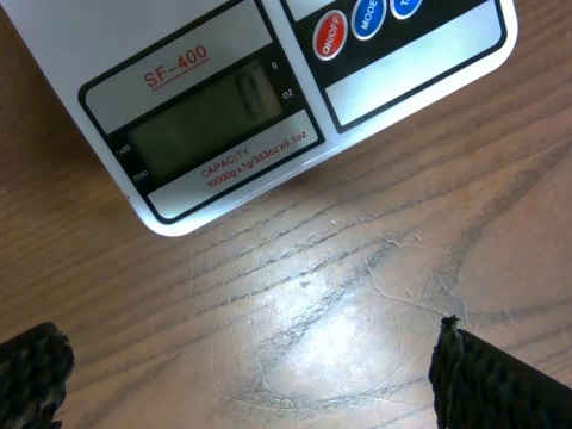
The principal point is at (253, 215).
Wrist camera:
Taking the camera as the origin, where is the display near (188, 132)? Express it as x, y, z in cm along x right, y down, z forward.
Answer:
(-2.3, -2.9, 13.6)
